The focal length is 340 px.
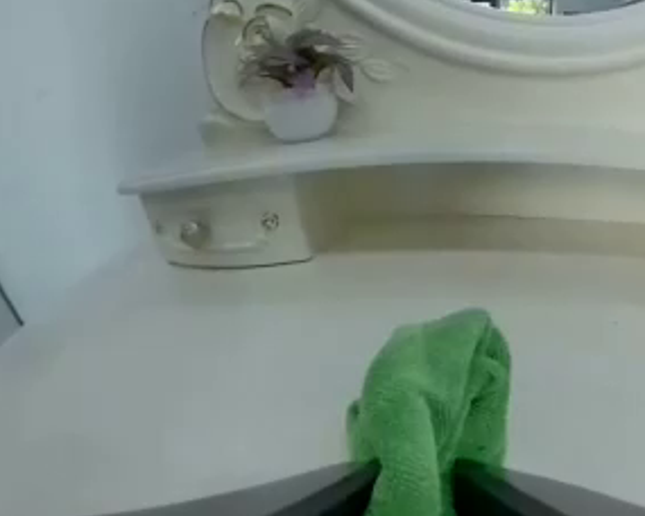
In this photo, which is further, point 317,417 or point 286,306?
point 286,306

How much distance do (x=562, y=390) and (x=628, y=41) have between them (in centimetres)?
29.2

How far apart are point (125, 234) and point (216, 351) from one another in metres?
0.49

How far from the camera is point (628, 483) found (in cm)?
7.7

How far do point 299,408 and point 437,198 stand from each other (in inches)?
9.80

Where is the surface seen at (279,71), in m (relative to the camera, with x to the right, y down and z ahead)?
(-0.037, -0.139, 0.251)

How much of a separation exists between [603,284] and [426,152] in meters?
0.15

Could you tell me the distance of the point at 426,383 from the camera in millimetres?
90

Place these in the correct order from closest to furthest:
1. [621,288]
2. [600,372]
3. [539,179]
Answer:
[600,372]
[621,288]
[539,179]

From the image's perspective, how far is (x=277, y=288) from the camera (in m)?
0.27

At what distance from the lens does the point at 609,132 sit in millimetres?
224

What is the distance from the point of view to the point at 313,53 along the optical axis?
255mm

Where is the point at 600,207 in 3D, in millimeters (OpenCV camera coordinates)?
(260, -56, 254)

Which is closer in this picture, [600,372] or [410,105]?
[600,372]

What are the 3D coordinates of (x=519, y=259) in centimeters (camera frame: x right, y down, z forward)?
(14.8, -0.1, 23.0)

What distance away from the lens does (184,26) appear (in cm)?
39.0

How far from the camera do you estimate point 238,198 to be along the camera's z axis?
27.8 cm

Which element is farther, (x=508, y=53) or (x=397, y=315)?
(x=508, y=53)

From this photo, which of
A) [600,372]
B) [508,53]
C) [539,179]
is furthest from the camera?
[539,179]

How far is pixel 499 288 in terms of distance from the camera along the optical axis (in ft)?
0.67

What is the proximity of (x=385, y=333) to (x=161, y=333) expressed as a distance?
0.541 feet

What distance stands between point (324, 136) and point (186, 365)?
204mm

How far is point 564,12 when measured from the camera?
0.21 meters
